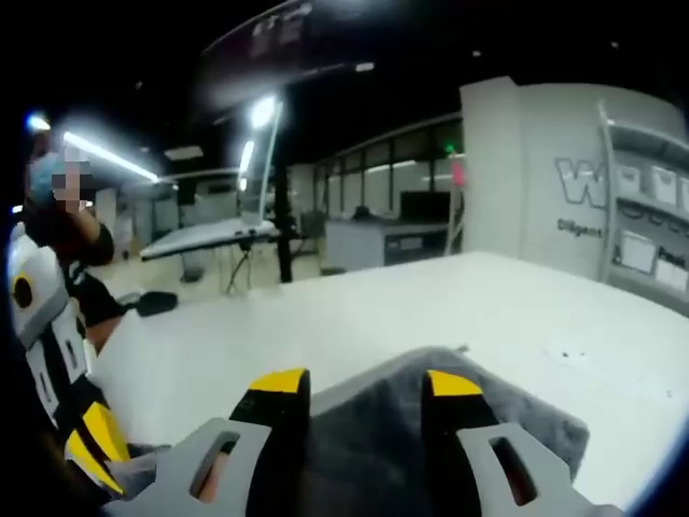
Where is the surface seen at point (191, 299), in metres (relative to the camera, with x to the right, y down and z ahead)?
(-0.333, 0.061, 0.361)

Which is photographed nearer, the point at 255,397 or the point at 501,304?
the point at 255,397

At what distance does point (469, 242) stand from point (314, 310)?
7.957 ft

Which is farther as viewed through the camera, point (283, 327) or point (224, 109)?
point (224, 109)

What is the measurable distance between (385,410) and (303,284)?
0.36 m

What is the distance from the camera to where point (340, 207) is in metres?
5.20

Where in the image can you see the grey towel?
[532,420]

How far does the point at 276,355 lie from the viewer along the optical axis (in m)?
0.23

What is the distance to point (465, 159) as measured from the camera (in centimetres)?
218.4

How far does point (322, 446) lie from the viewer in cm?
11.3

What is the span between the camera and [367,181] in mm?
4479

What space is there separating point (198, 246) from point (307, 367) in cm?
28.1

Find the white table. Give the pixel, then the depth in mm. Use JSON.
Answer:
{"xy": [355, 312], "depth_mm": 352}

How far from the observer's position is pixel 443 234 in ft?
8.09

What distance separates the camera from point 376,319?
0.33 m

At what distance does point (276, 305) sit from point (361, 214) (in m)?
2.40

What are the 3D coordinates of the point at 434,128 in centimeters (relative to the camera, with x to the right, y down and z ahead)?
(122.5, -228.3, 306.4)

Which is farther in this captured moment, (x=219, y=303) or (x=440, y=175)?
(x=440, y=175)

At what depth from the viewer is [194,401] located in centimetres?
14.4
